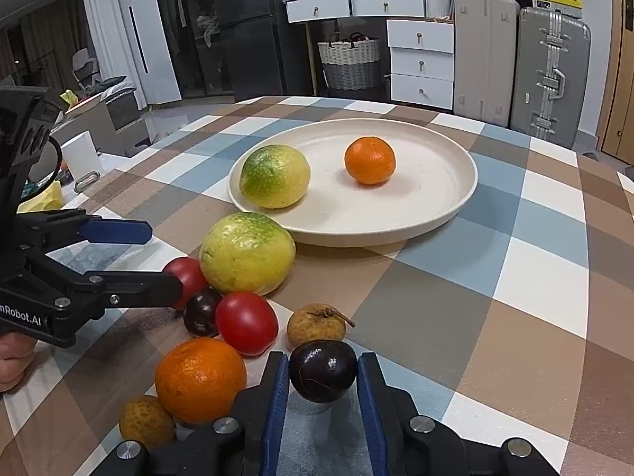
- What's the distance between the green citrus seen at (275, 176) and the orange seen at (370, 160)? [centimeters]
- Roughly 7.4 centimeters in a straight line.
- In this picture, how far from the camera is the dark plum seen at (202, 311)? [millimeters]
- Approximately 159 millimeters.
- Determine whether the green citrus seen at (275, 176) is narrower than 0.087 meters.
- Yes.
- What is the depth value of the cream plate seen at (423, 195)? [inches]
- Estimated at 9.4 inches.
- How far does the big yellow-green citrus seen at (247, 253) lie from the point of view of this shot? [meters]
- About 0.155 meters from the camera.
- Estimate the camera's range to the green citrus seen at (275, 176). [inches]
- Its depth is about 8.3 inches.
